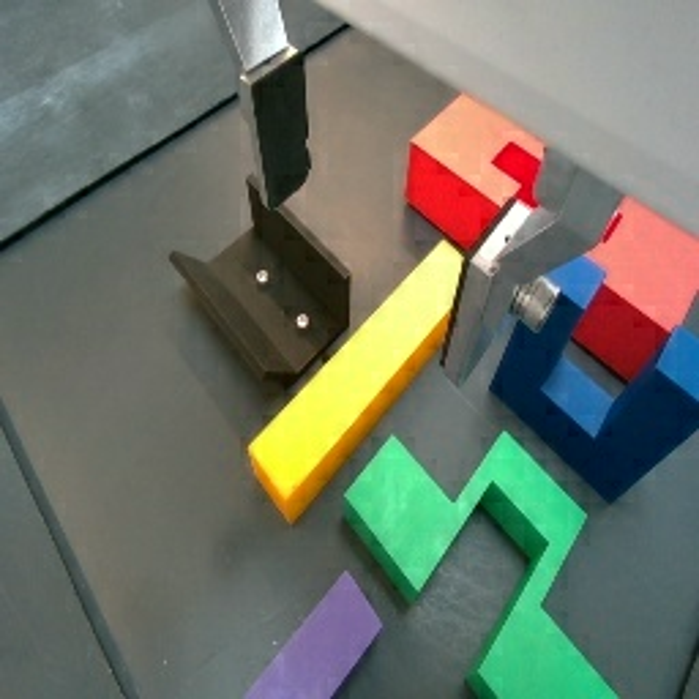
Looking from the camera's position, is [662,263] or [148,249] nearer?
[662,263]

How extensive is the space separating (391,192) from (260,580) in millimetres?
296

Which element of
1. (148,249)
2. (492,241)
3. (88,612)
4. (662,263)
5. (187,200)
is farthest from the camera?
(187,200)

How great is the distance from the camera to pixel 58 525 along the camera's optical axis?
0.929ft

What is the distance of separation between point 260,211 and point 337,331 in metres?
0.105

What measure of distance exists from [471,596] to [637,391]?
0.133 meters

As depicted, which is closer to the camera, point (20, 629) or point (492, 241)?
point (492, 241)

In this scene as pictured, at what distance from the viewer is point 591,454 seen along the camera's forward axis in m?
0.284

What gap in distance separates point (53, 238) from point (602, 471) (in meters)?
0.480

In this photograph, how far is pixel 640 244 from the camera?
32.4cm

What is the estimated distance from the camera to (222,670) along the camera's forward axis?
247 mm

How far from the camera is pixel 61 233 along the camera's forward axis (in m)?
0.400

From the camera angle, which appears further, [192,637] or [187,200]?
[187,200]

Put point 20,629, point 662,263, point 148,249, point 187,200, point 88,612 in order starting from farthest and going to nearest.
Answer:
point 187,200 > point 148,249 > point 662,263 > point 88,612 > point 20,629

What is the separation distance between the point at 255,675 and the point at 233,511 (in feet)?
0.251

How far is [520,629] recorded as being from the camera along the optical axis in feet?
0.758

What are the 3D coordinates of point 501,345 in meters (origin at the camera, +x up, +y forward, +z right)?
(0.002, 0.349, 0.130)

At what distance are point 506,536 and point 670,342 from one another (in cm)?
13.0

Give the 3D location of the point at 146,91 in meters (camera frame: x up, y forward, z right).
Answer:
(0.202, 0.441, -0.204)

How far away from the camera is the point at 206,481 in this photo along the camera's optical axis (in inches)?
11.65

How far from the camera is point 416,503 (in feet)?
0.855

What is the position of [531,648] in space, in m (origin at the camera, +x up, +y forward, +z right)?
(-0.121, 0.227, 0.102)

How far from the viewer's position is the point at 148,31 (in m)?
0.442
